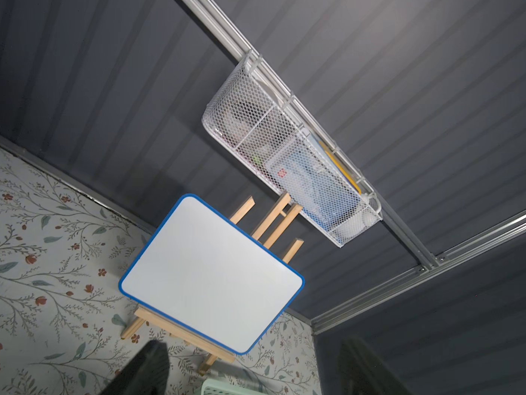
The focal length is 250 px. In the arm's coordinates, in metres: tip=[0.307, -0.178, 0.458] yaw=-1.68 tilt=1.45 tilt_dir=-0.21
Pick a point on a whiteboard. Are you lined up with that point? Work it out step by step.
Whiteboard: pixel (203, 275)
Where the gripper would land if it went straight down: below the image
Error right in the image ≈ 0.112 m
Error up in the image ≈ 0.262 m
Image right, in the arm's axes = (cos(yaw), sin(yaw)) = (cos(-1.68), sin(-1.68)) = (-0.109, -0.994)
Image up, in the arm's axes = (-sin(yaw), cos(yaw)) = (0.994, -0.109)
Move = error right × image right + error up × image up = 0.112 × (-0.109, -0.994) + 0.262 × (0.994, -0.109) = (0.248, -0.140) m
New position = tip + move = (0.307, -0.178) + (0.248, -0.140) = (0.555, -0.318) m
Length of the move = √(0.248² + (-0.140)²) = 0.285 m
Lined up (within 0.02 m)? 0.285 ≥ 0.02, so no
